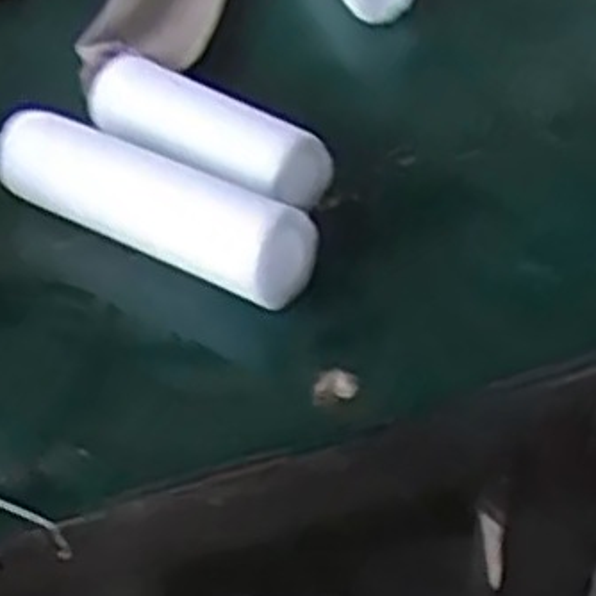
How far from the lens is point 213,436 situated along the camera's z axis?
463 millimetres

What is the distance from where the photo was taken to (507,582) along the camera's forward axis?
1.973ft

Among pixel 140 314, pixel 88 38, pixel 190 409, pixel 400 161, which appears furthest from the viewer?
pixel 88 38

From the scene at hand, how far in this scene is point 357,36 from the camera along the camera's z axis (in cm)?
71.6

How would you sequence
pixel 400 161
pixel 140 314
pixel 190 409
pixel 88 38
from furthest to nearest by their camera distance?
1. pixel 88 38
2. pixel 400 161
3. pixel 140 314
4. pixel 190 409

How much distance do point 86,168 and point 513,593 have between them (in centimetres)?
31.1

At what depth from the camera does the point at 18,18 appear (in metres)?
0.739

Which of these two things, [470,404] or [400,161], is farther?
[400,161]

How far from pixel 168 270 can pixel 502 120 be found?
0.675 feet

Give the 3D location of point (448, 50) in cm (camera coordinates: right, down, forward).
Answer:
(8.6, -14.1, 66.2)

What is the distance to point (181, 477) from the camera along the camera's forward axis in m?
0.454

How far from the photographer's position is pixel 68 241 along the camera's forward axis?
22.22 inches

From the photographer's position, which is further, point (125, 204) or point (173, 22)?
point (173, 22)

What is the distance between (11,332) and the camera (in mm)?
511

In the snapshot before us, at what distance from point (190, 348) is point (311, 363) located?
0.054 m

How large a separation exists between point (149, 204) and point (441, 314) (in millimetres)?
143

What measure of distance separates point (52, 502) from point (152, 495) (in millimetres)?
38

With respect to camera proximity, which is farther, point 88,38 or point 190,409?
point 88,38

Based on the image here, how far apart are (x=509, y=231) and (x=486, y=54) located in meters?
0.141

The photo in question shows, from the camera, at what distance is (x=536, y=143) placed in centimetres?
60.8

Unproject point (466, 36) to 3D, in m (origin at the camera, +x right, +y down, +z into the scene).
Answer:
(0.099, -0.153, 0.680)

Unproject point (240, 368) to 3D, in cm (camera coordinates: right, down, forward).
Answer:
(-2.5, 3.0, 49.3)

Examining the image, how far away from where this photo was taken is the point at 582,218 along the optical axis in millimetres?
568
